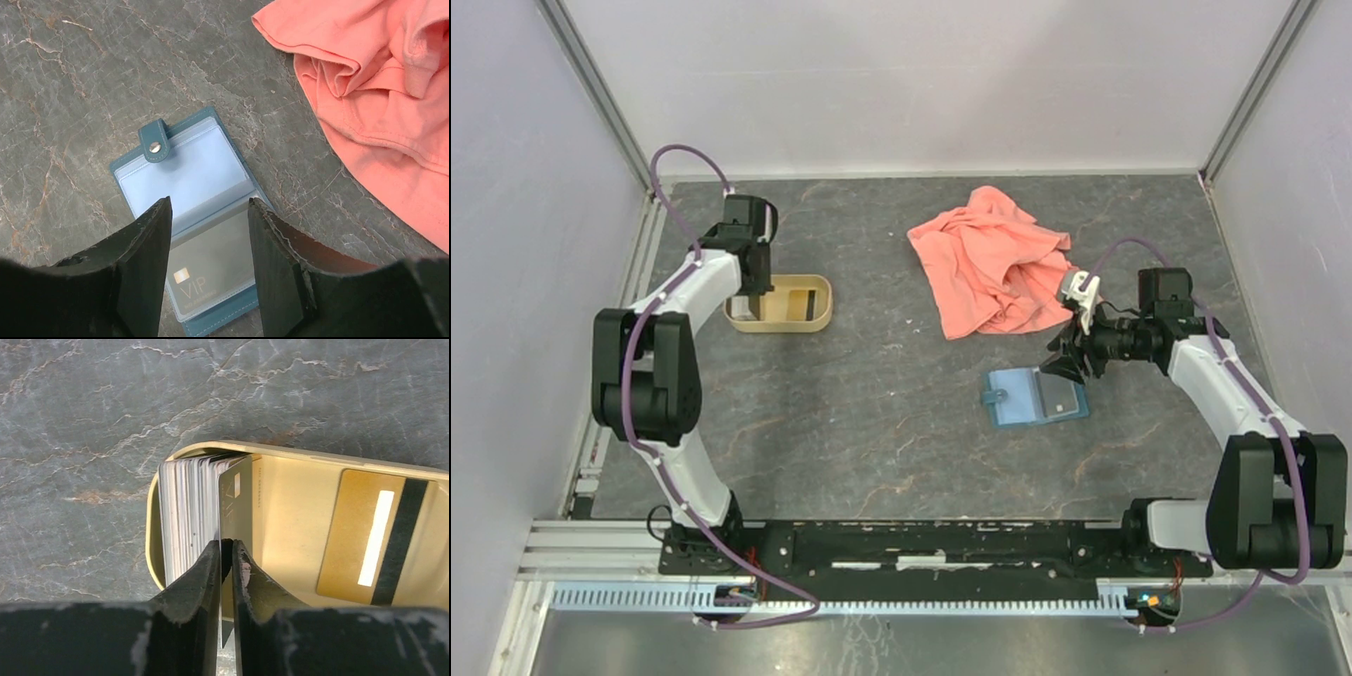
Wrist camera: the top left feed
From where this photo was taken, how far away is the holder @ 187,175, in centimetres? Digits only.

24

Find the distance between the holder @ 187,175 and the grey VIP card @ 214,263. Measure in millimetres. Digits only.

72

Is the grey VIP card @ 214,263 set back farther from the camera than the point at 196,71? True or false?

false

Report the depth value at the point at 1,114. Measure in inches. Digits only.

11

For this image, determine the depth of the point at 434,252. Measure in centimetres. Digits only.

24

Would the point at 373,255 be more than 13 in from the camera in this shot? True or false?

false

